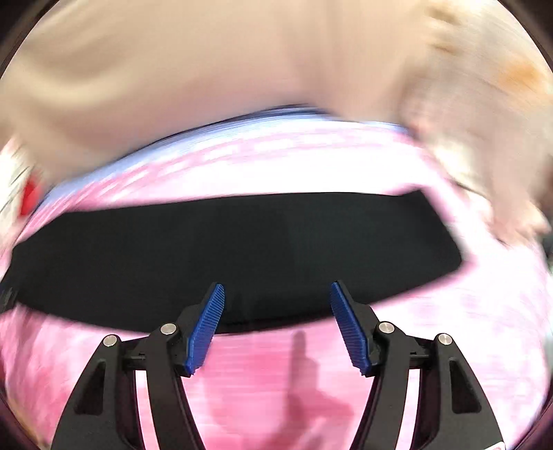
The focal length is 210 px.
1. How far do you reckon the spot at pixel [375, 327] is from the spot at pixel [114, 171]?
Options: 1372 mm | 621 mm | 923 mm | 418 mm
621 mm
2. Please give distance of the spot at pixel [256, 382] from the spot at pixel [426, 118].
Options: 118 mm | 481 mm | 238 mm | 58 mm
481 mm
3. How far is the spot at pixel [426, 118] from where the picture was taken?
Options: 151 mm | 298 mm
298 mm
